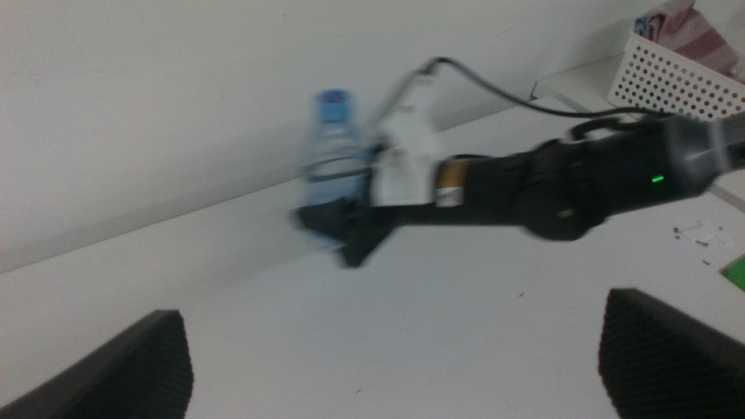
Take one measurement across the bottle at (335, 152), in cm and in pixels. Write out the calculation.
Actual size ~ 9.8 cm
Opposite edges: (330, 90), (339, 197)
Apparent size = sqrt((339 - 330)**2 + (197 - 90)**2) = 107 px
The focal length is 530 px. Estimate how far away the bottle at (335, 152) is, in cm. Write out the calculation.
Distance = focal length * actual size / apparent size = 530 * 9.8 / 107 = 48.5 cm
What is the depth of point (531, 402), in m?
0.52
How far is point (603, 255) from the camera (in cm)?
68.9
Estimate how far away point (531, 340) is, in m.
0.57
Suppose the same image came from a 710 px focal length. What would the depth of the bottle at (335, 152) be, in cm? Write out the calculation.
Distance = focal length * actual size / apparent size = 710 * 9.8 / 107 = 65.0 cm
